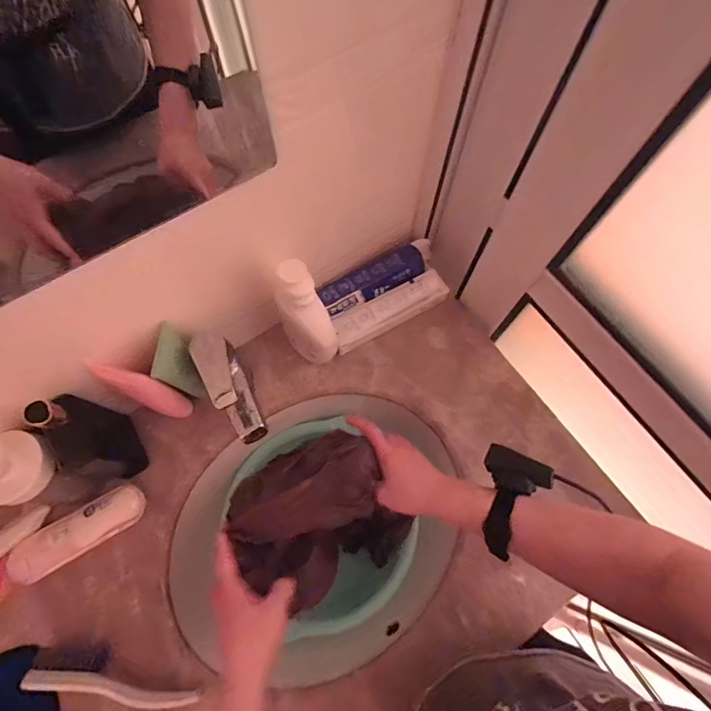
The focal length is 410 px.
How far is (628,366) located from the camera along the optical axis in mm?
462

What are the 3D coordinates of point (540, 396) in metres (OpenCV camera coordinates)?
(0.280, 0.061, 0.620)

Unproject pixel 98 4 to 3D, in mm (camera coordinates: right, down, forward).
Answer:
(-418, -571, 666)

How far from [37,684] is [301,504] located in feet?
1.177

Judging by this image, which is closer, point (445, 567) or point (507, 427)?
point (445, 567)

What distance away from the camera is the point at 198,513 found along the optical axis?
0.644 meters

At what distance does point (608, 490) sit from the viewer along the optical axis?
0.577 m

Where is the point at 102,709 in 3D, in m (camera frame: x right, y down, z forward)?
(-0.300, 0.419, 0.485)

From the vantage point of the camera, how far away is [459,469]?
58.4 centimetres

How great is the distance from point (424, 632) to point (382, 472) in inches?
8.66

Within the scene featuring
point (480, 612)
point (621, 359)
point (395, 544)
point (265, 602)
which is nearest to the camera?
point (265, 602)

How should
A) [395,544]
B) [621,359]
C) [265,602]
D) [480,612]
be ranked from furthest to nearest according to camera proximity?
[395,544], [480,612], [621,359], [265,602]

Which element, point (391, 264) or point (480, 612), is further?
point (391, 264)

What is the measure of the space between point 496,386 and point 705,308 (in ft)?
0.929

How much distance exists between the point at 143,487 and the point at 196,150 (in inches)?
21.39

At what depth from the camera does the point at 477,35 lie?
0.398 meters

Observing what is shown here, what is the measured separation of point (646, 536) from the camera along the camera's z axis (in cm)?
34.3

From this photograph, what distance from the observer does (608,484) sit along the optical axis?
1.900ft

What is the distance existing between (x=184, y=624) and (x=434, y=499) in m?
0.411

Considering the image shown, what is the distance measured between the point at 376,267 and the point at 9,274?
2.086 ft

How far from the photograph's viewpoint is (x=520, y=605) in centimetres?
53.0

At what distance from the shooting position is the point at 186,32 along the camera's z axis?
619 mm

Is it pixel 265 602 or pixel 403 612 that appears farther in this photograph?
pixel 403 612
